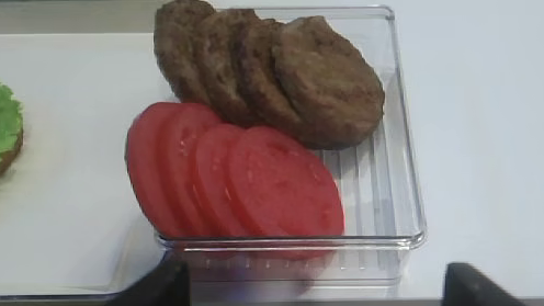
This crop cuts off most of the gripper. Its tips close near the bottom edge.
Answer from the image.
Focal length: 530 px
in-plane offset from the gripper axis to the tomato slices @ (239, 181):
Left: 3.9 centimeters, down: 2.7 centimeters.
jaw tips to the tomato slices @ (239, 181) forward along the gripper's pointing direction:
15.2 centimeters.
